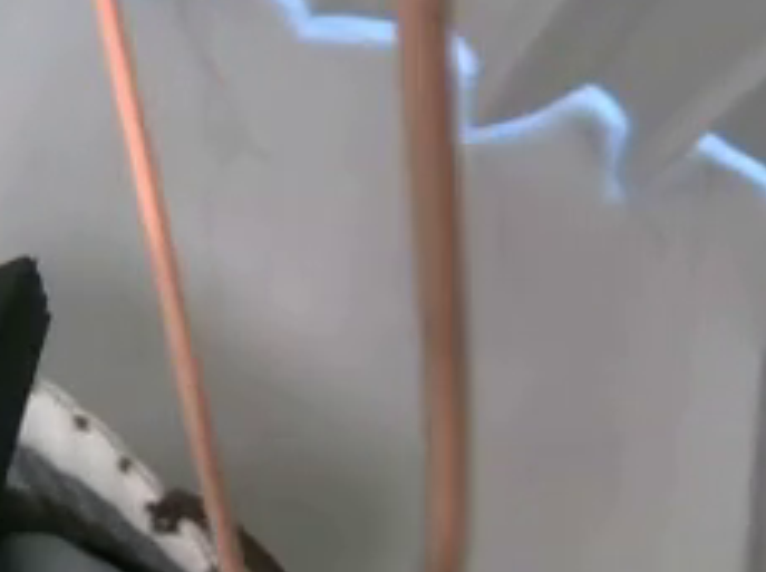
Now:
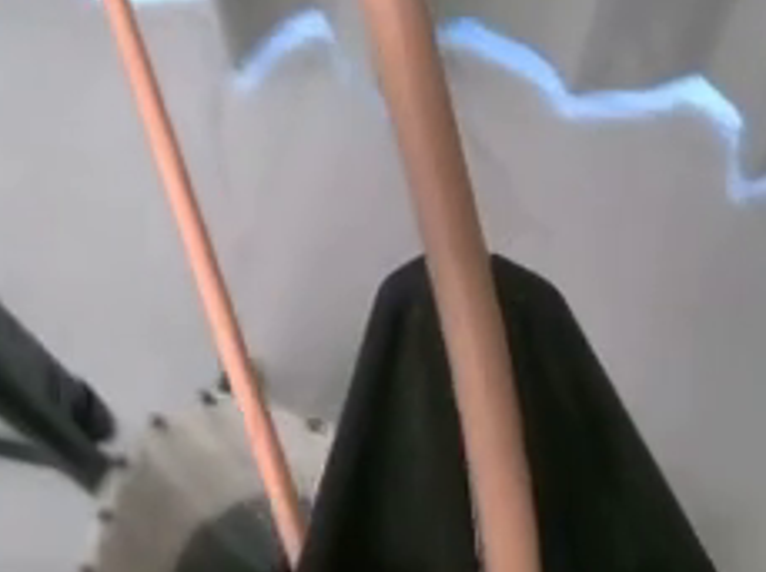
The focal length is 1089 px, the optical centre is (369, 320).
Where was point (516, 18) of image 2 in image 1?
out of view
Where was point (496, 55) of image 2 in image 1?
out of view
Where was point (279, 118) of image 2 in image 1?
out of view
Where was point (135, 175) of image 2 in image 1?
out of view
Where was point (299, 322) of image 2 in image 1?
out of view
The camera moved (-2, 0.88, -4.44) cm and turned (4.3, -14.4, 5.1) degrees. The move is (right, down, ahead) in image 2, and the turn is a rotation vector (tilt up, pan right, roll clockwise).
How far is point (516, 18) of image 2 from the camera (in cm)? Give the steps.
Same point in image 1: out of view, so can't triangulate
Depth ≈ 117.1 cm
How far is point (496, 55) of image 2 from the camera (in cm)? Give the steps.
Same point in image 1: out of view, so can't triangulate
Depth ≈ 124.0 cm
